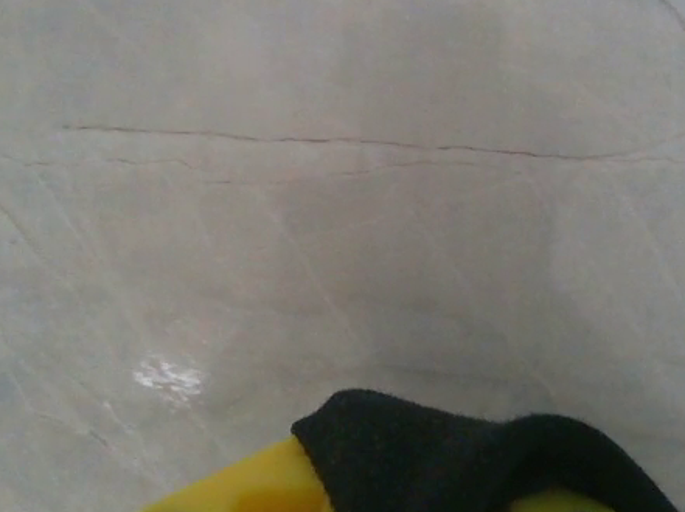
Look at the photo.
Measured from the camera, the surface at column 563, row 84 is 4.0 in away.
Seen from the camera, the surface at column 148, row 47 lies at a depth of 4.2 in.
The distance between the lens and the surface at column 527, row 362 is 4.6 in.
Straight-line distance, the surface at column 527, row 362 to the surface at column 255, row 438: 2.3 in.
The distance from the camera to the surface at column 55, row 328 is 5.0 in.
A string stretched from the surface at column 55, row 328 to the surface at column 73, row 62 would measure 2.1 in.
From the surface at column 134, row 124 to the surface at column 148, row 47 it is 0.6 in.
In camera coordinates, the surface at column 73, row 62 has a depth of 4.3 in.
